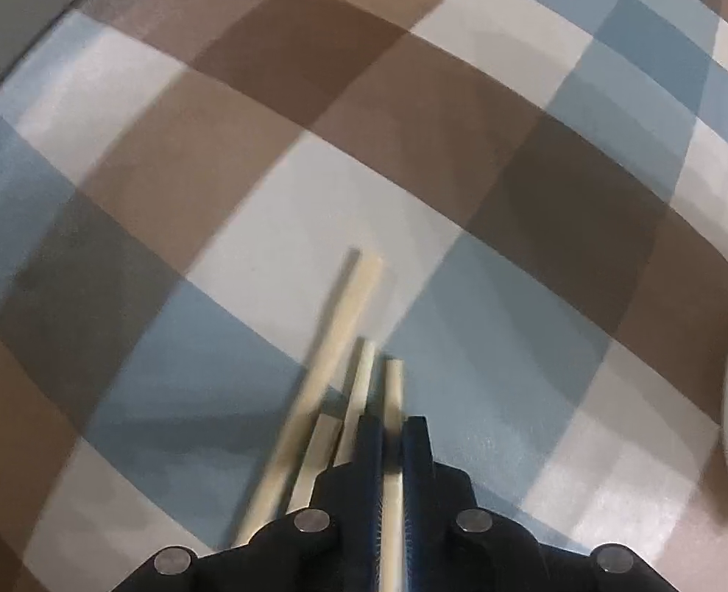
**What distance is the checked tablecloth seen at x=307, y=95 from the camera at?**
Roughly 151 millimetres.

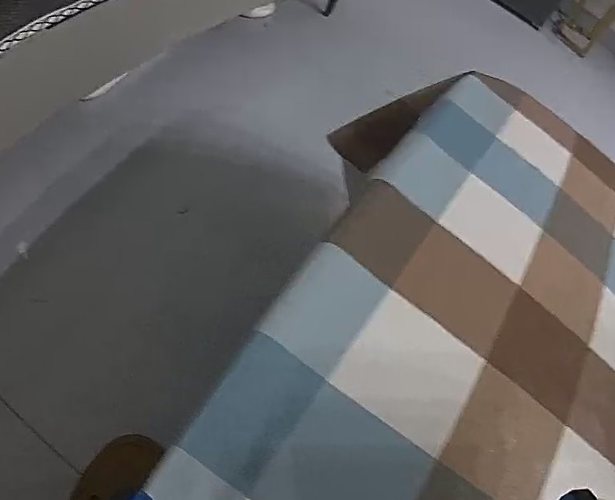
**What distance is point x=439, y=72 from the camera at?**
Roughly 1081 millimetres.

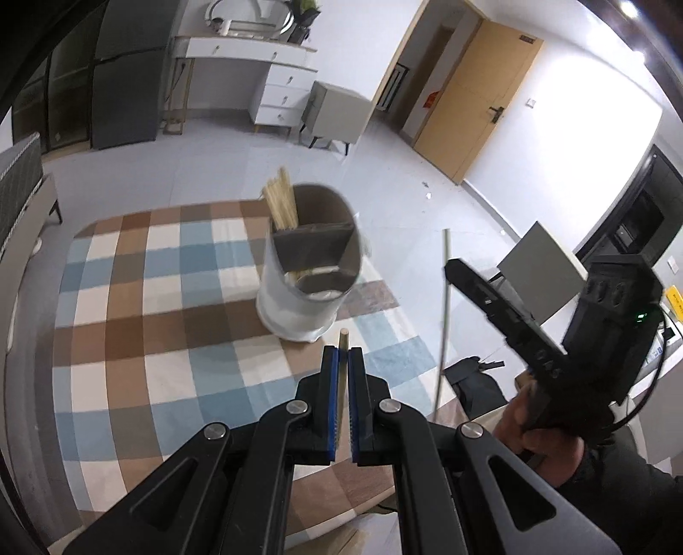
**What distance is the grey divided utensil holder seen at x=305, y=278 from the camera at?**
Roughly 275 millimetres.

